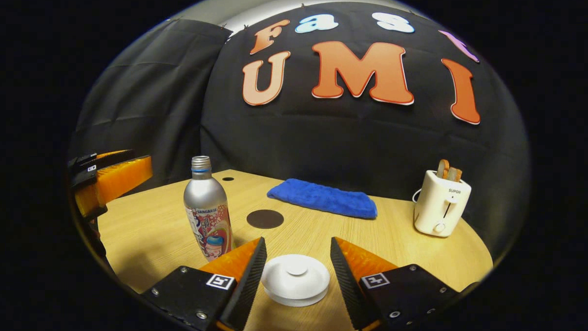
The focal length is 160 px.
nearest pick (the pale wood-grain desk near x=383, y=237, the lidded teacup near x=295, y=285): the lidded teacup
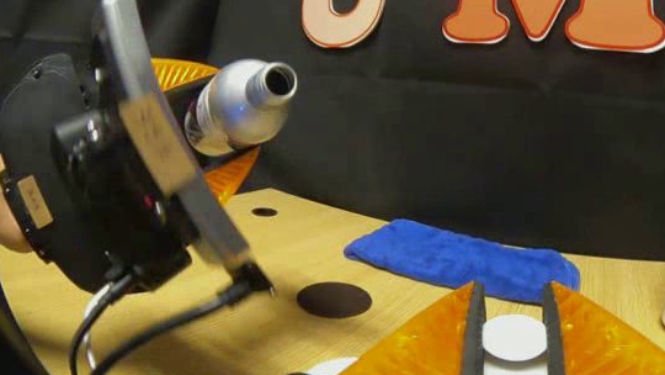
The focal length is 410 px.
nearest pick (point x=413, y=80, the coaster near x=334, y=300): the coaster near x=334, y=300
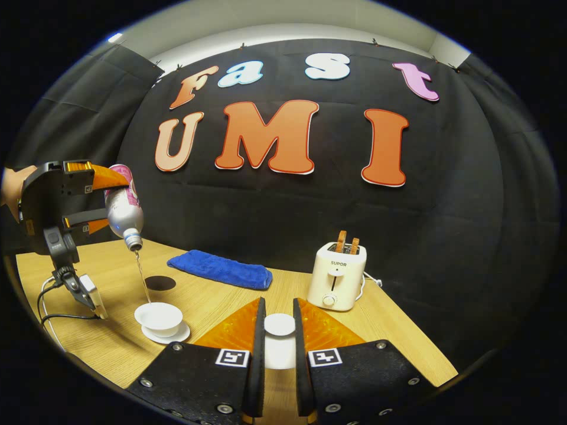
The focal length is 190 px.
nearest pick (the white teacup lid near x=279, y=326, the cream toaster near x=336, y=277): the white teacup lid
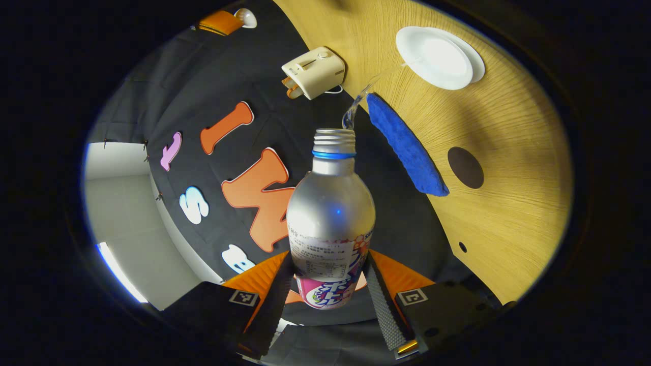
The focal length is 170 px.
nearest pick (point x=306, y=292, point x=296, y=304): point x=306, y=292
